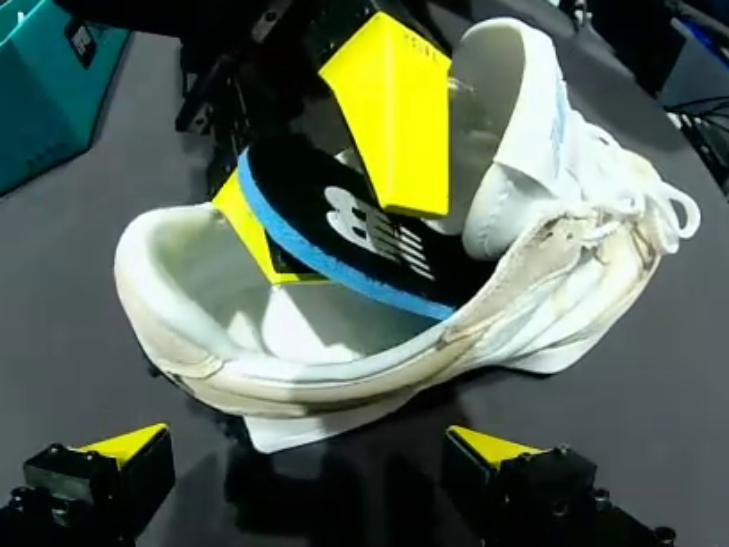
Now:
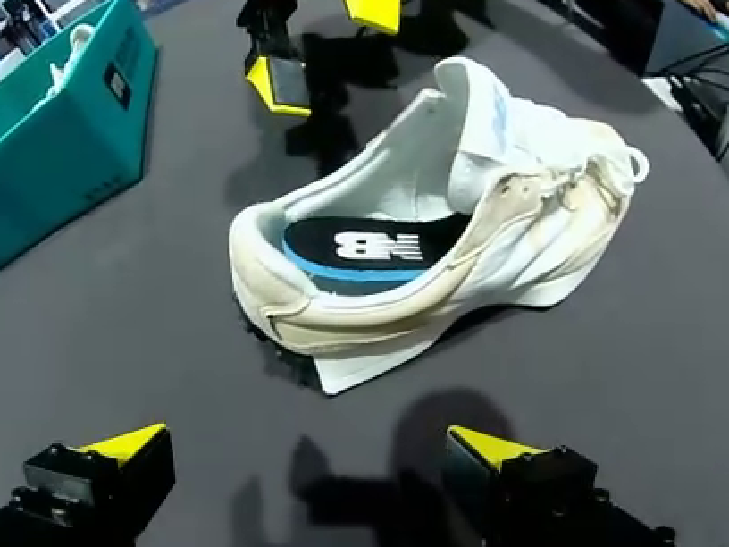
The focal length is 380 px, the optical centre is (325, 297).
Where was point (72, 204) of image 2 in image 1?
[16, 171]
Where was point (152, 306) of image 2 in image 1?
[75, 304]
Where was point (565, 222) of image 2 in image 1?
[595, 279]
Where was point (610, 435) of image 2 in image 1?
hidden
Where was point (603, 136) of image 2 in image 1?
[642, 173]
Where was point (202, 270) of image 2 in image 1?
hidden
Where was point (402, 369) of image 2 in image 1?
[356, 430]
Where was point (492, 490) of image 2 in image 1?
on the gripper
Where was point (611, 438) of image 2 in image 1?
hidden
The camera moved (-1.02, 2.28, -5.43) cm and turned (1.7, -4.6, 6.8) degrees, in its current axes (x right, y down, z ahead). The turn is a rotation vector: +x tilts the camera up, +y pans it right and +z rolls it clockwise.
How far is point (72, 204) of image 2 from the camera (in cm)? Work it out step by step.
In image 1: (16, 171)
Lens distortion: too large to triangulate
Depth by eye ≈ 33.8 cm
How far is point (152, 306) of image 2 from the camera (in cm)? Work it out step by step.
In image 1: (75, 304)
Lens distortion: too large to triangulate
Depth by eye ≈ 28.3 cm
